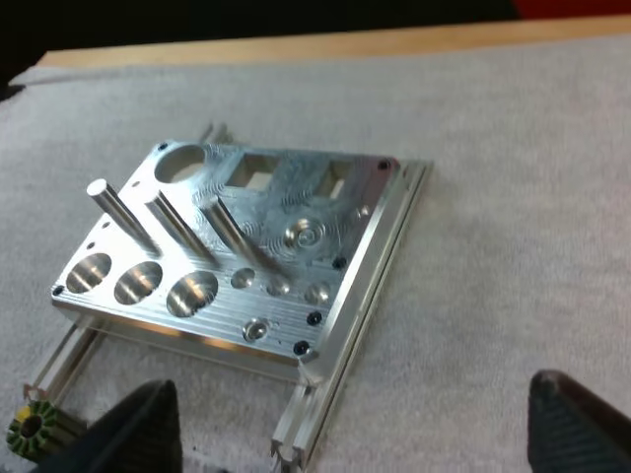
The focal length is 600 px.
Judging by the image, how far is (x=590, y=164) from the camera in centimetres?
47.9

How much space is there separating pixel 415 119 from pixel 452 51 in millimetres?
103

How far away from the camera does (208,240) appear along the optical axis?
46.9 cm

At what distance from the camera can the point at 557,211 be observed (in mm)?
460

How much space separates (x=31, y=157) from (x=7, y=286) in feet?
0.67

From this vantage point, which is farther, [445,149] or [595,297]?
[445,149]

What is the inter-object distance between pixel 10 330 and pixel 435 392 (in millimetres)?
393

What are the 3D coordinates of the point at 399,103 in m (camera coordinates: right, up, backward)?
(0.076, 0.141, -0.594)

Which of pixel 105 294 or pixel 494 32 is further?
pixel 494 32

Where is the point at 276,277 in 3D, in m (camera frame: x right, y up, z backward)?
(-0.033, -0.022, -0.425)

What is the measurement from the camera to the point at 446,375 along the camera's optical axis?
0.40m

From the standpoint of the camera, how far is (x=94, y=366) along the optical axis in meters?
0.50

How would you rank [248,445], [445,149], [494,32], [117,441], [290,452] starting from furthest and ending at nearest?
1. [494,32]
2. [445,149]
3. [248,445]
4. [290,452]
5. [117,441]

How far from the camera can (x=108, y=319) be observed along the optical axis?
461 millimetres

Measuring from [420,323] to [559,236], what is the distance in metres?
0.12

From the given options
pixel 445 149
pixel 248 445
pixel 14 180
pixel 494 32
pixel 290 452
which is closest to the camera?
pixel 290 452

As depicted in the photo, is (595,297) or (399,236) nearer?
(595,297)

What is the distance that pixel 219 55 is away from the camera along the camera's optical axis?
756mm

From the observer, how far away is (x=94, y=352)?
0.51 m

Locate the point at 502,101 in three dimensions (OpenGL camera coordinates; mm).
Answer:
(164, 133, -553)

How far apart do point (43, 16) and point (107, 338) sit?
81.5 cm

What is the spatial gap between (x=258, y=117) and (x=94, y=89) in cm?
27.9

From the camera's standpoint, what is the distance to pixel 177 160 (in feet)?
1.84
